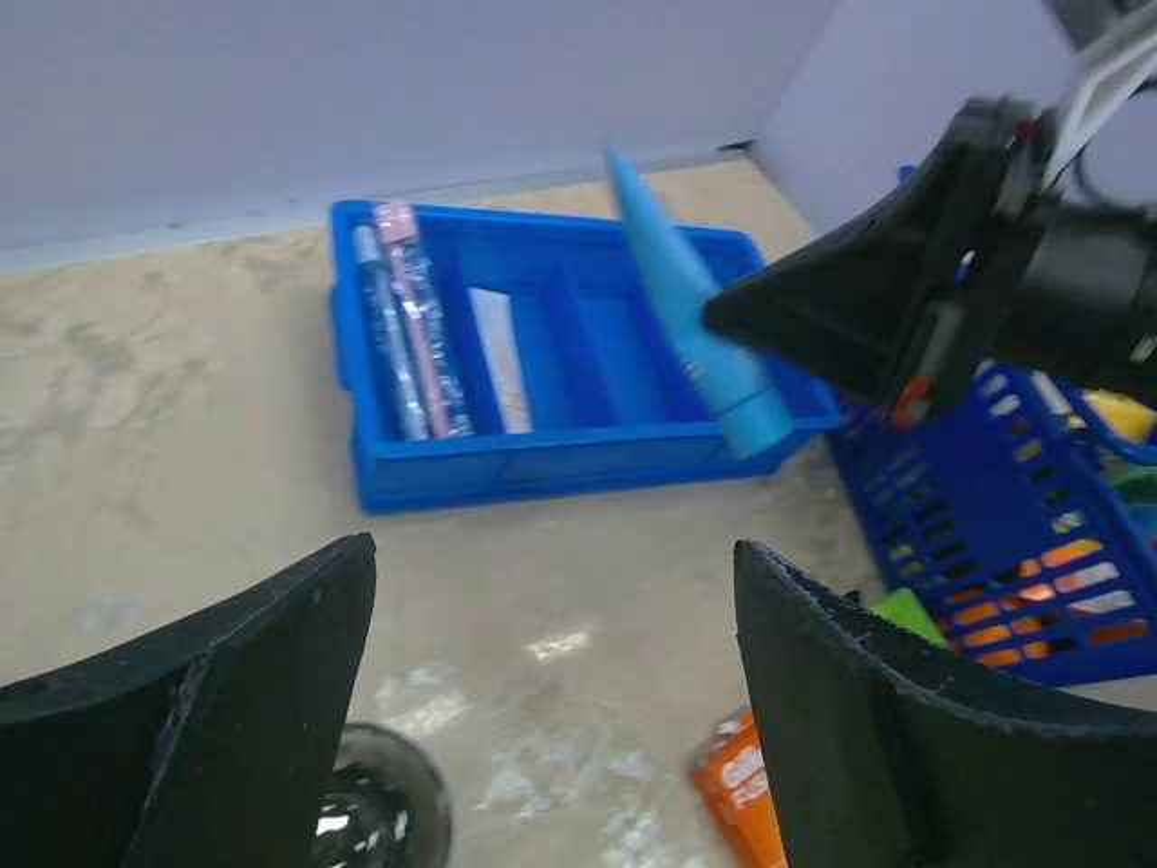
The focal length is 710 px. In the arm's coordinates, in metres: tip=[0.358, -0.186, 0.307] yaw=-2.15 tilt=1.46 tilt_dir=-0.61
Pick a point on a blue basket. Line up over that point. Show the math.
Blue basket: at (644, 411)
Going straight down, the gripper lands at: (400, 786)
Offset right in the picture ~ 0.150 m
Offset up in the picture ~ 0.282 m
Picture right, in the arm's axes = (cos(yaw), sin(yaw)) = (cos(-2.15), sin(-2.15)) = (-0.547, -0.837)
Picture up, in the arm's axes = (-sin(yaw), cos(yaw)) = (0.837, -0.547)
Move = offset right * picture right + offset up * picture up = 0.150 * (-0.547, -0.837) + 0.282 * (0.837, -0.547) = (0.154, -0.280) m
Target = tip + move = (0.358, -0.186) + (0.154, -0.280) = (0.512, -0.466) m
Length of the move = sqrt(0.154**2 + (-0.280)**2) = 0.320 m
Lined up before the move (within 0.02 m)? 0.320 >= 0.02, so no
